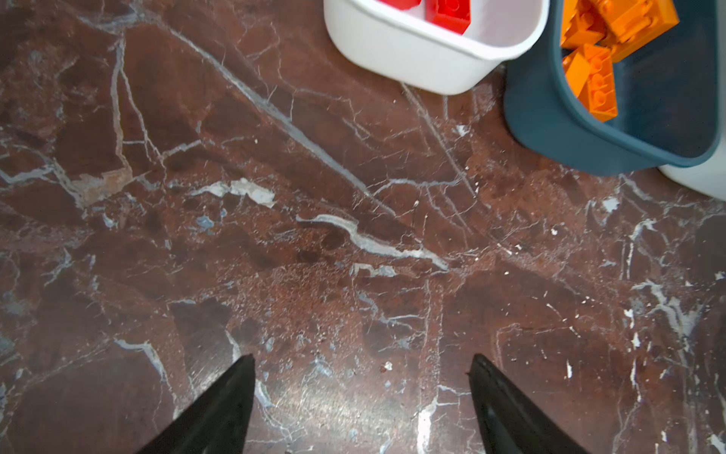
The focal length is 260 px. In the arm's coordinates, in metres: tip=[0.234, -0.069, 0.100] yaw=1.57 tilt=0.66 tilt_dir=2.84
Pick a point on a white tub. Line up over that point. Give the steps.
White tub: at (387, 38)
Spot straight below the gripper: (330, 322)
Error right in the picture ≈ 0.030 m
Error up in the picture ≈ 0.177 m
Picture right, in the arm's axes = (cos(yaw), sin(yaw)) = (cos(1.57), sin(1.57)) = (0.001, 1.000)
Picture up, in the arm's axes = (-sin(yaw), cos(yaw)) = (-1.000, 0.001)
Move = error right × picture right + error up × picture up = 0.030 × (0.001, 1.000) + 0.177 × (-1.000, 0.001) = (-0.177, 0.030) m
New position = tip + move = (0.234, -0.069) + (-0.177, 0.030) = (0.057, -0.039) m
Length of the move = √((-0.177)² + 0.030²) = 0.180 m
Lined up before the move (within 0.02 m)? 0.180 ≥ 0.02, so no
